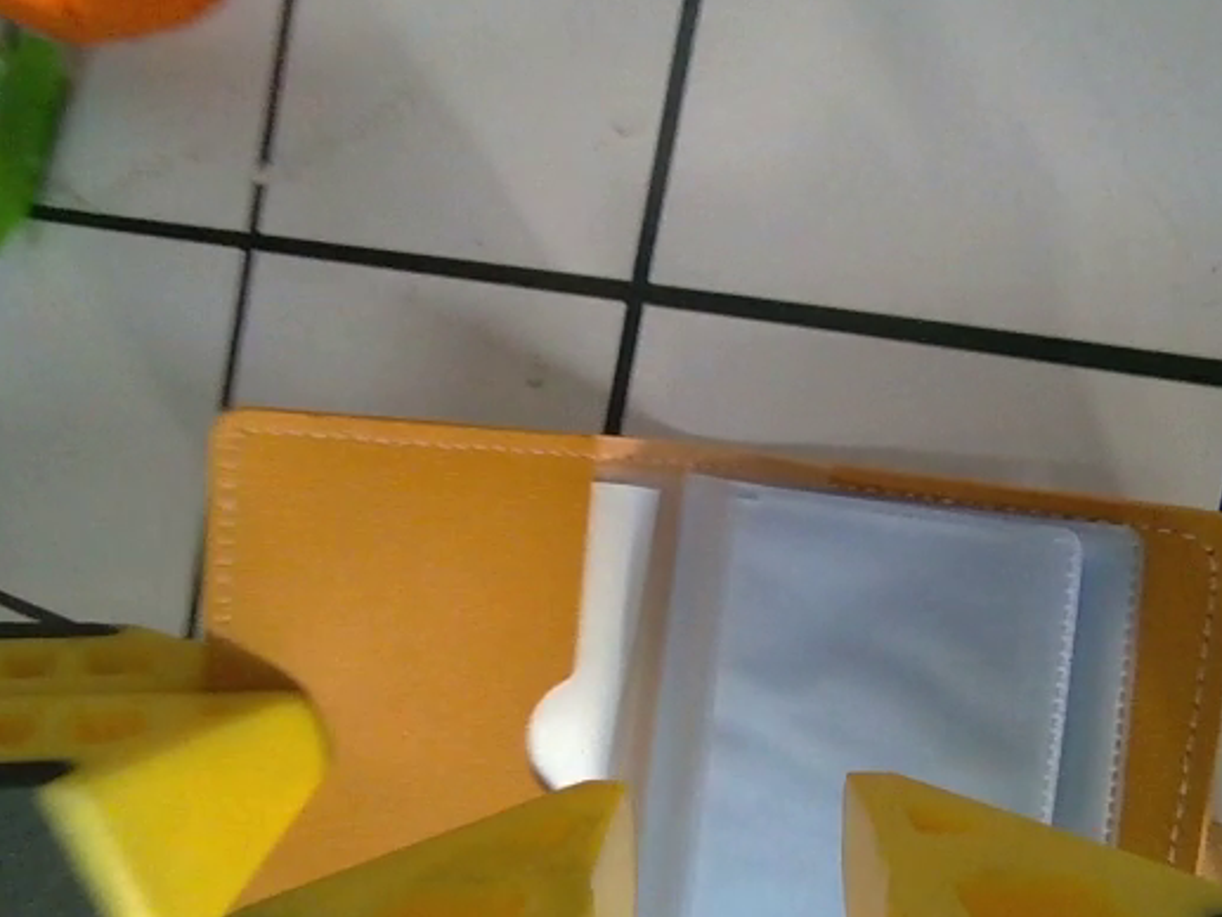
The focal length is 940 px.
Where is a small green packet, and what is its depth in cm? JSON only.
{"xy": [13, 88], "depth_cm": 22.0}
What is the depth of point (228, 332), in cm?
20.8
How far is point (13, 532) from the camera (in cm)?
23.9
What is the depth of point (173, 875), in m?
0.126
